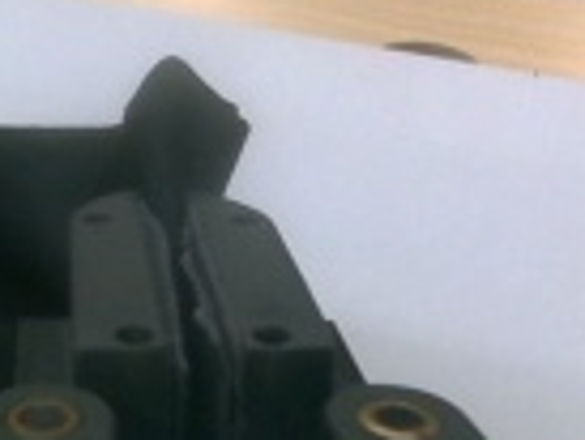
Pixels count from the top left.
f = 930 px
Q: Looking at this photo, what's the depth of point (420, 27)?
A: Looks like 42.9 cm.
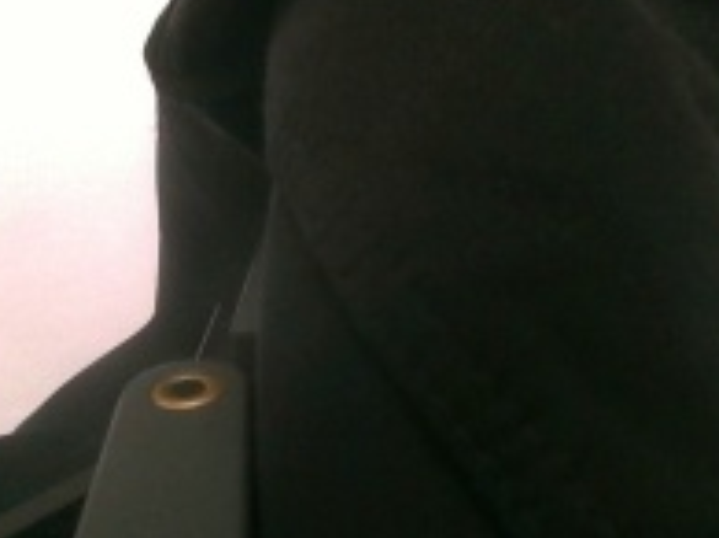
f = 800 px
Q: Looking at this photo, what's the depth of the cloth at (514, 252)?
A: Looks like 6.9 cm.
